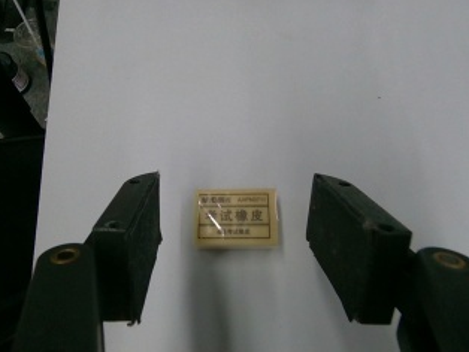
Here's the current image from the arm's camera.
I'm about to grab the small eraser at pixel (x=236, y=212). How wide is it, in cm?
2.2 centimeters
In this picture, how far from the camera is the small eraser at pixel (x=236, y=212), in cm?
12.6 centimeters
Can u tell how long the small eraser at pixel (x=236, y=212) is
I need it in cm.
3.2 centimeters
